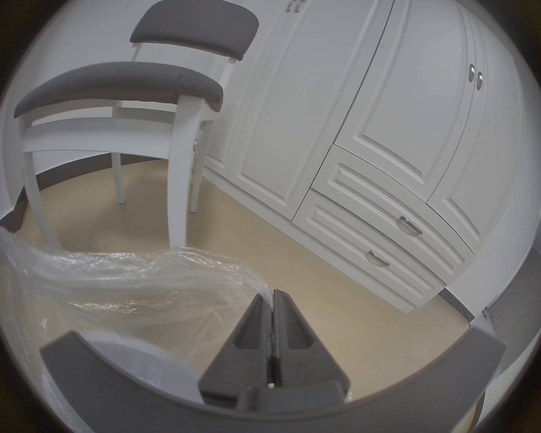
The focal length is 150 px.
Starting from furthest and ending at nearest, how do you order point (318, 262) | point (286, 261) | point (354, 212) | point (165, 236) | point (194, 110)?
point (318, 262), point (286, 261), point (354, 212), point (165, 236), point (194, 110)

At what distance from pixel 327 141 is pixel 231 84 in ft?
1.81

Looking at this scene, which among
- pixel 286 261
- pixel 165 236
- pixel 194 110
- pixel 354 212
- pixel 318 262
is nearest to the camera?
pixel 194 110

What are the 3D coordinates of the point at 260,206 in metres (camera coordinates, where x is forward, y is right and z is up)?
(0.725, -0.052, 0.053)

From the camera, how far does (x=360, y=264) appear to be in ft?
1.82

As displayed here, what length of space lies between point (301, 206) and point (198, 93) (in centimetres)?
54.9

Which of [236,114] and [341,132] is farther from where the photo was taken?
[236,114]

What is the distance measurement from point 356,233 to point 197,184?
641 millimetres

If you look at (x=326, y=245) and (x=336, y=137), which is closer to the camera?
(x=336, y=137)

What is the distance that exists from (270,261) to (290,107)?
596 millimetres

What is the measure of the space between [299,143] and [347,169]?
0.21 meters

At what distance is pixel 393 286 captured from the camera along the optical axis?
493 millimetres

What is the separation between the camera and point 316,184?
0.54 metres

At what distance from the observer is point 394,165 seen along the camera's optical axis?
38.2 cm

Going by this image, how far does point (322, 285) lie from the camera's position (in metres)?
0.52

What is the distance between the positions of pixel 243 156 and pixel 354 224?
22.43 inches

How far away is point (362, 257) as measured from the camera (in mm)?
540

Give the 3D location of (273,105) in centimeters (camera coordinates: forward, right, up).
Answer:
(50.8, 1.1, 45.3)

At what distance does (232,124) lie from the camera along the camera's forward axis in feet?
2.06

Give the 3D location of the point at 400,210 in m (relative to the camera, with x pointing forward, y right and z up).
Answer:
(0.407, 0.452, 0.024)

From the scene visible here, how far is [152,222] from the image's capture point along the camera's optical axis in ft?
1.48

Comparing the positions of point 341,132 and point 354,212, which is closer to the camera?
point 341,132

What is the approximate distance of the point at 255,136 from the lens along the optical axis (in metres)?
0.59
